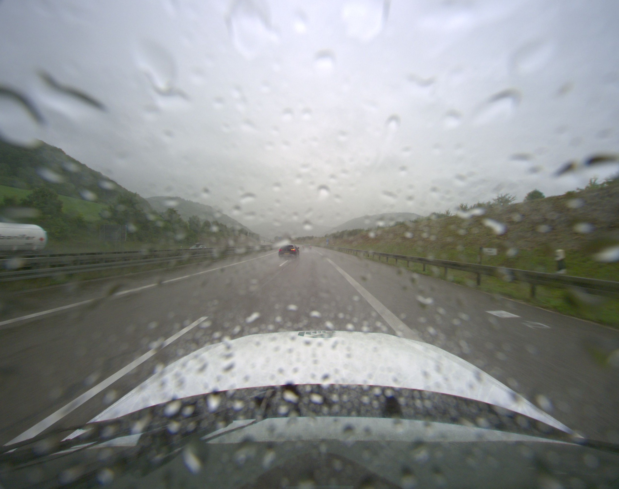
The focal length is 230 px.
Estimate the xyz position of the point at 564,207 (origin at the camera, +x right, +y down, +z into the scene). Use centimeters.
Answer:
(1424, -198, 1318)

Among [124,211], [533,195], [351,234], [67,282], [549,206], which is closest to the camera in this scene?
[67,282]

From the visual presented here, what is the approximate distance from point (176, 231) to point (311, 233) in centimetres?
3886

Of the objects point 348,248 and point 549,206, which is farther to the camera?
point 348,248

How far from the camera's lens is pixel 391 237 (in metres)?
35.7

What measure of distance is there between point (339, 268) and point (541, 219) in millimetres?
11987

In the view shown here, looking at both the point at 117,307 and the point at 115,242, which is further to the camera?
the point at 115,242

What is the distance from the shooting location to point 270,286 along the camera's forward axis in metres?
8.36

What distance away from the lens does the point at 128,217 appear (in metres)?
44.9

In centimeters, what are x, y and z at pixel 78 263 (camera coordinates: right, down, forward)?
(-1204, 102, 1186)

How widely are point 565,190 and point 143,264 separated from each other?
2661cm

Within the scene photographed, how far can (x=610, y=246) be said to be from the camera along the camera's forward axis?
838 cm

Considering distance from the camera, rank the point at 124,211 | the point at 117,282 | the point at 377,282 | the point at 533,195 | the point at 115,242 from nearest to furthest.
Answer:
the point at 377,282 < the point at 117,282 < the point at 533,195 < the point at 115,242 < the point at 124,211

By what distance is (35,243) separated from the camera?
60.1ft

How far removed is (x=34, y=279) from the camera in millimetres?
8648

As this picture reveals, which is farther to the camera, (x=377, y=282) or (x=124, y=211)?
(x=124, y=211)

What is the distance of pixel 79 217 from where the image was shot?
37.6m

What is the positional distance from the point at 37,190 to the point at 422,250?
52449mm

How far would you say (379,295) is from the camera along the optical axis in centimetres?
638

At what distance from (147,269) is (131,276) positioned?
161 centimetres

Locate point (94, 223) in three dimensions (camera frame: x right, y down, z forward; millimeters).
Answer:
(-37520, -3279, 39600)

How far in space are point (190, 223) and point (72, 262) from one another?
238 ft

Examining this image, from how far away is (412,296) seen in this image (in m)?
6.39
